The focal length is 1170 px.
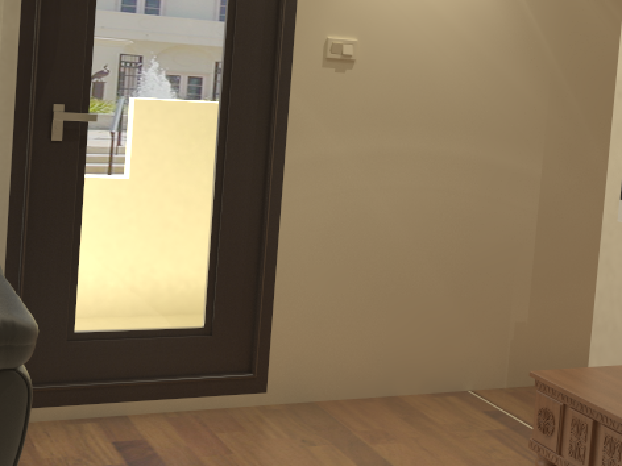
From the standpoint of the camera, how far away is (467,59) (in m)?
4.80

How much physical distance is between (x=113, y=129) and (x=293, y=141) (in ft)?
2.24

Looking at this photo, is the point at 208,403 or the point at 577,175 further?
the point at 577,175

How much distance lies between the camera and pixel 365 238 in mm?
4765

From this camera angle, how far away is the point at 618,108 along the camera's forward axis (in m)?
4.01

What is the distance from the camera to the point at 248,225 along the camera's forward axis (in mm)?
4588

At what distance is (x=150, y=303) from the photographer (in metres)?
4.53

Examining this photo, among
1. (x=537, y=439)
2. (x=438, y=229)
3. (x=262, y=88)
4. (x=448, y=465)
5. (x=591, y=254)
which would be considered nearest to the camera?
(x=537, y=439)

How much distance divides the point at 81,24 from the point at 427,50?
54.6 inches

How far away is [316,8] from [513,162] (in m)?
1.12

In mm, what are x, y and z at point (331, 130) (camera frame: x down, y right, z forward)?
(-404, 81, 4623)

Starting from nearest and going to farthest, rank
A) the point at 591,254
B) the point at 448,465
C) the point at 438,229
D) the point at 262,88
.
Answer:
the point at 448,465 < the point at 262,88 < the point at 438,229 < the point at 591,254

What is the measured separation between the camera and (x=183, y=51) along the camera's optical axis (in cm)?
440

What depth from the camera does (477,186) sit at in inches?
194

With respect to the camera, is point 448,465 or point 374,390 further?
point 374,390

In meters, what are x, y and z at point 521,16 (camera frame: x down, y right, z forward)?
(-0.92, 0.89, 4.86)

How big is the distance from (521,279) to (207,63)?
169 cm

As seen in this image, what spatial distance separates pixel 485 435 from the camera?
4514 millimetres

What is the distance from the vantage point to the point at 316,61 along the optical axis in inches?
179

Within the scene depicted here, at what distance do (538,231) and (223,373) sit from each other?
150cm

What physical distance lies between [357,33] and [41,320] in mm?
1600

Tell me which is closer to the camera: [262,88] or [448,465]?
[448,465]

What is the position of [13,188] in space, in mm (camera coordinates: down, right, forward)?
(-159, -1029, 4205)
